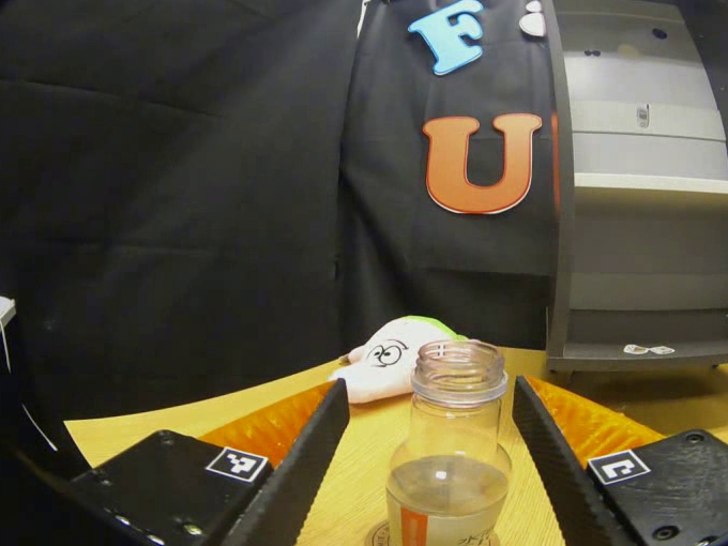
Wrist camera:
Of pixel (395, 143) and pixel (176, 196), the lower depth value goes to pixel (176, 196).
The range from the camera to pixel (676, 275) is 40 cm.
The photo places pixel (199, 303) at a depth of 77 cm.
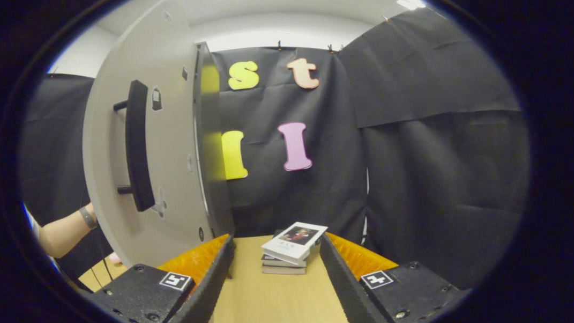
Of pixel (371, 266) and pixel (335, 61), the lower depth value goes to pixel (371, 266).
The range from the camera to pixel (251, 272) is 52 cm.
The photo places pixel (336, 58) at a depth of 91 cm.
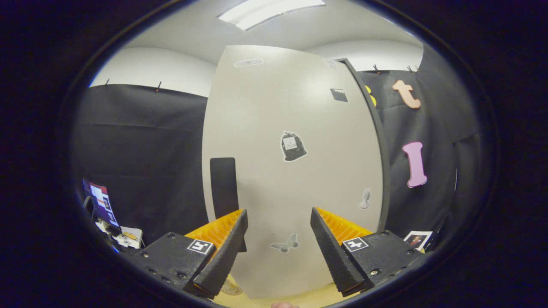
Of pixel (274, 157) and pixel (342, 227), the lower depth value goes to pixel (342, 227).
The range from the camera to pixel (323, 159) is 22 cm.
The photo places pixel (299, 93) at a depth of 23 cm.
